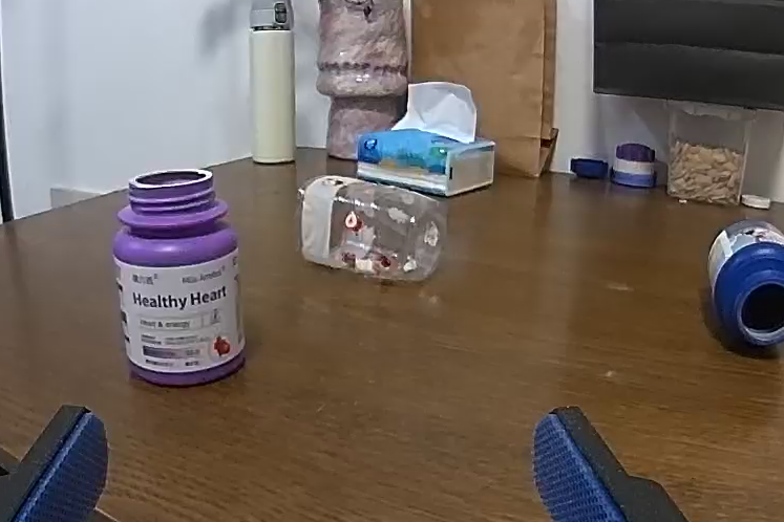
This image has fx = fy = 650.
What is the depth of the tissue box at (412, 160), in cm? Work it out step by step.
Actual span ≈ 16.2 cm
Edges: (357, 153), (493, 172)
Span in the image = √((493 - 357)² + (172 - 153)²) = 137 px
Distance = focal length · actual span / span in the image = 650 · 16.2 / 137 = 76.9 cm
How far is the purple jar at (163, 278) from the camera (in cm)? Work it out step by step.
Actual span ≈ 5.8 cm
Edges: (117, 282), (237, 274)
Span in the image = √((237 - 117)² + (282 - 274)²) = 120 px
Distance = focal length · actual span / span in the image = 650 · 5.8 / 120 = 31.4 cm
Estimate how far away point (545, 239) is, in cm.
54.3
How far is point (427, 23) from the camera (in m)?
0.879
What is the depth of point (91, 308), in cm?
40.5
